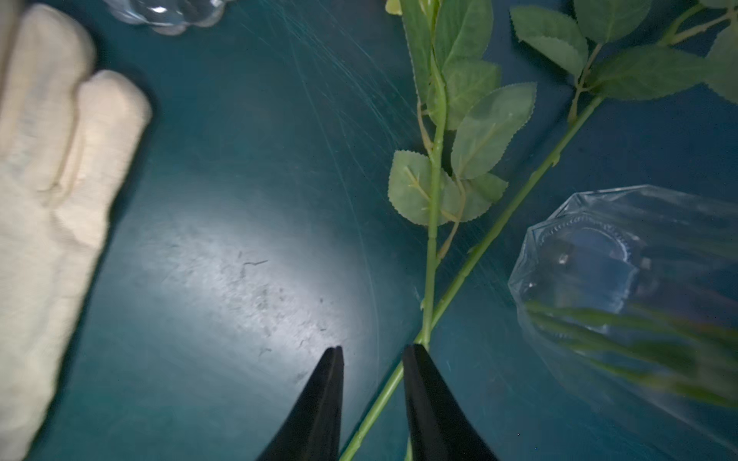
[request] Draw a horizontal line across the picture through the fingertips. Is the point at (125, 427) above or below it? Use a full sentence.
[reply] In the picture, the point at (125, 427) is below the fingertips.
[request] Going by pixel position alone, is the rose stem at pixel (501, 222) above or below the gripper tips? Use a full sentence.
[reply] In the picture, the rose stem at pixel (501, 222) is above the gripper tips.
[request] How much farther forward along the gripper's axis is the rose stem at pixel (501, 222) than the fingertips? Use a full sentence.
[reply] The forward distance from the fingertips along the gripper's axis to the rose stem at pixel (501, 222) is 86mm.
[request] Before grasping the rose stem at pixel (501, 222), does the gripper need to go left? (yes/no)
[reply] no
